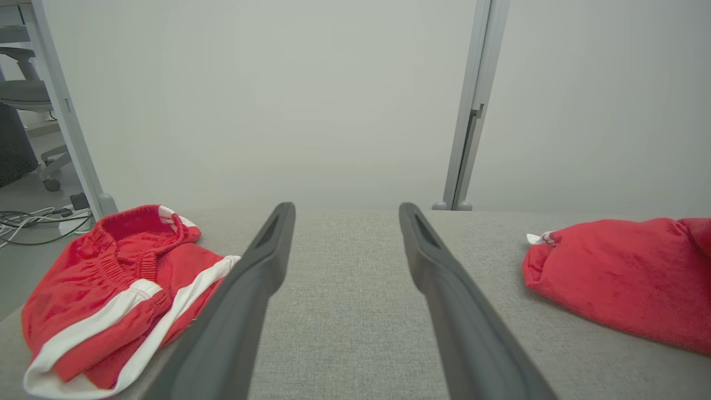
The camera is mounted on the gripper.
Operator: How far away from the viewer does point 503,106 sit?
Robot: Roughly 0.638 meters.
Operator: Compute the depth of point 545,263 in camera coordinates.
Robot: Roughly 0.264 meters.
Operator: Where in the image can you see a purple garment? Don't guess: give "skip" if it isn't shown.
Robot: skip
